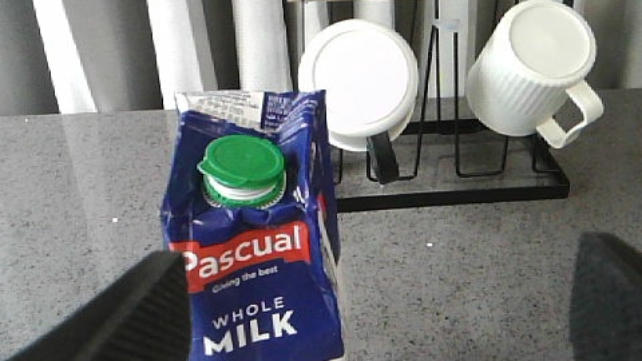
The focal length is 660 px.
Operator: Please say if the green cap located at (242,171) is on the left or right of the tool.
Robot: Left!
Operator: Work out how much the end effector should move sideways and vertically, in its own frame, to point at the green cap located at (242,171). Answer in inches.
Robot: Move 2.2 inches left and 1.3 inches down.
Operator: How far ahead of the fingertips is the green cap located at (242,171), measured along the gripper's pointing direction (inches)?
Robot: Roughly 5.0 inches ahead of the tips.
